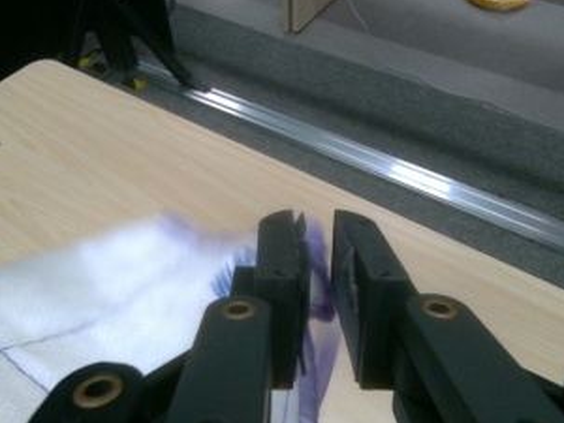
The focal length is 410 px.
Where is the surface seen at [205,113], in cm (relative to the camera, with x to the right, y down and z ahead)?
(-25.3, -32.4, 135.3)

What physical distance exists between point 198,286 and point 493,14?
186.0 centimetres

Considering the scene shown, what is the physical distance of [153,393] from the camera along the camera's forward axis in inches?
2.27

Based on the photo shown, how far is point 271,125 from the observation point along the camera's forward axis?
129.3 centimetres

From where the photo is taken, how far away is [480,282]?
314mm

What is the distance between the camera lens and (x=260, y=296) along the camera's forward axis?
75 millimetres

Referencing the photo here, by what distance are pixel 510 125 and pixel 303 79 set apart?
690mm

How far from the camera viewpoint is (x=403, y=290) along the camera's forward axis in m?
0.074

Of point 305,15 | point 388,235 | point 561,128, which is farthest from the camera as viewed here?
point 305,15

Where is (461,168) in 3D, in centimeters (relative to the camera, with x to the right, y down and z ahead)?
(52.2, -12.5, 119.6)

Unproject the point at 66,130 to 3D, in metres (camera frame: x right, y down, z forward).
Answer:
(-0.225, -0.085, 0.422)

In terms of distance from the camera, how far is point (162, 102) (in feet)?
4.514

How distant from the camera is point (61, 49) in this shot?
1225 mm

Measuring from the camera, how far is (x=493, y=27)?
1.618 m

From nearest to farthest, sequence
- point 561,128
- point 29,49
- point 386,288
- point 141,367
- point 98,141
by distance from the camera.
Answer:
1. point 386,288
2. point 141,367
3. point 98,141
4. point 29,49
5. point 561,128

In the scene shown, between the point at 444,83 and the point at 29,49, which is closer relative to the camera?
the point at 29,49

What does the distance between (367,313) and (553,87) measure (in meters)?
1.656

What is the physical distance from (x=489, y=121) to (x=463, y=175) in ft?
0.858

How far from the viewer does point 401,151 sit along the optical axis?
4.077ft

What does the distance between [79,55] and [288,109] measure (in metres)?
0.696

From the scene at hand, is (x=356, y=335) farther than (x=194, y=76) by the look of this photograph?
No

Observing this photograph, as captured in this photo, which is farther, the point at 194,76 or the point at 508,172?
the point at 194,76

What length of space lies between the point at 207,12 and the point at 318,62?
59.1 centimetres
